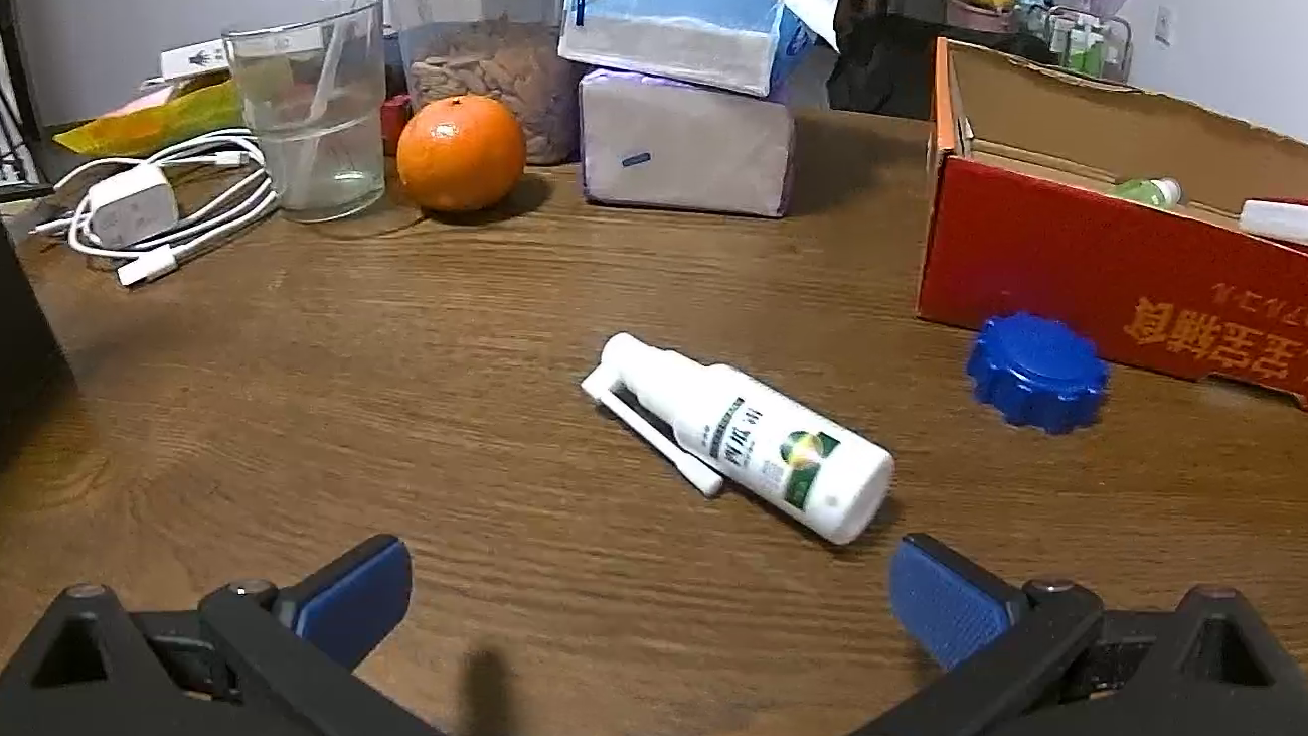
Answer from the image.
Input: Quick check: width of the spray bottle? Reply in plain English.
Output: Probably around 1.4 inches.
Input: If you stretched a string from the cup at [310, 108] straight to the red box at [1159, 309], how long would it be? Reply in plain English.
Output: About 15.7 inches.
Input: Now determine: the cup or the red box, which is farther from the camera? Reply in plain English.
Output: The cup is more distant.
